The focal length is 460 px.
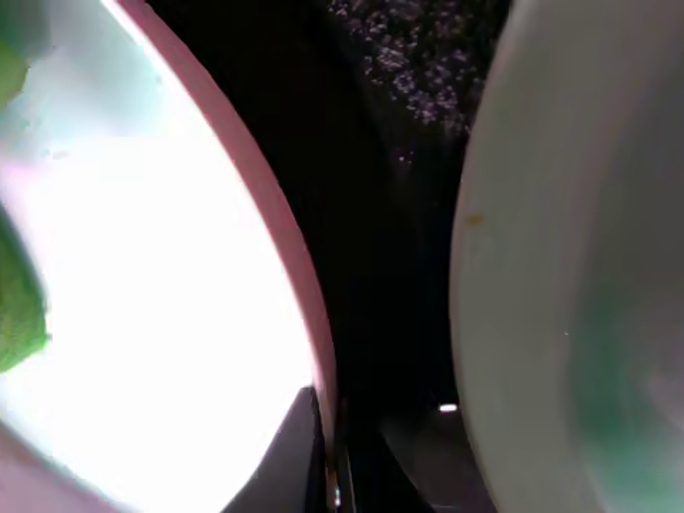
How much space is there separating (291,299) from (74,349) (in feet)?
0.266

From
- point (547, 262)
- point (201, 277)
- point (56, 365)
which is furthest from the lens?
point (56, 365)

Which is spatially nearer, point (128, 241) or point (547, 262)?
point (547, 262)

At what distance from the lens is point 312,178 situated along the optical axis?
87 mm

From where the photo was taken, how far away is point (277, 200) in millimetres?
88

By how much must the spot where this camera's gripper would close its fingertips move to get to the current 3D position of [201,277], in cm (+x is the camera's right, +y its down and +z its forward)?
(-2.7, -3.0, 0.6)

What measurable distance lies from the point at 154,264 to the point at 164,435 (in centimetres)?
5.6

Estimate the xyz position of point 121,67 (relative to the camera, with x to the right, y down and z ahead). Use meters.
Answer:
(-0.042, -0.036, 0.087)

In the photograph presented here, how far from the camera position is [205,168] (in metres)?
0.090

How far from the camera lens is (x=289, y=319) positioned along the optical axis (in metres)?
0.095

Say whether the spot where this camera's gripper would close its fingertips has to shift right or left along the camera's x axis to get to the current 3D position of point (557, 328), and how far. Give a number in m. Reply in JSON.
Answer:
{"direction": "right", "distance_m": 0.040}

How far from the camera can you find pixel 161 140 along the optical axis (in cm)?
9.1

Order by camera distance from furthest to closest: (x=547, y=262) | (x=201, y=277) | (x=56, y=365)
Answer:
(x=56, y=365)
(x=201, y=277)
(x=547, y=262)

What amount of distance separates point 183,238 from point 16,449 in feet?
0.417

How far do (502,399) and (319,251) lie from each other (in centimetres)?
4.4

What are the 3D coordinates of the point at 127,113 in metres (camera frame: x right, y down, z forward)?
(-0.043, -0.029, 0.091)

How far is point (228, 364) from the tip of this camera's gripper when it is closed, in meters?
0.027

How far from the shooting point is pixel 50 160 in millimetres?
105

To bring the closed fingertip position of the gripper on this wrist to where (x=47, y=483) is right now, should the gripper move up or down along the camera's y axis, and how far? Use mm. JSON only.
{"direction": "down", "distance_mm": 47}

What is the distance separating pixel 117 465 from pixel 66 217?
86 mm

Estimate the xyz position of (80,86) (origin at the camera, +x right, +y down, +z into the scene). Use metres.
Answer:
(-0.054, -0.035, 0.093)

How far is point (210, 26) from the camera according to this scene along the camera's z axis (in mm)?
83

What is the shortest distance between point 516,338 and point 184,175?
70 millimetres

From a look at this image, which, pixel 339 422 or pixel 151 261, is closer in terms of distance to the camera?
pixel 339 422

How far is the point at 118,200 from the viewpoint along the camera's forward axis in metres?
0.101

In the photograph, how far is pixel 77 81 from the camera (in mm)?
92

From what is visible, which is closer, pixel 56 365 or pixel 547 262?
pixel 547 262
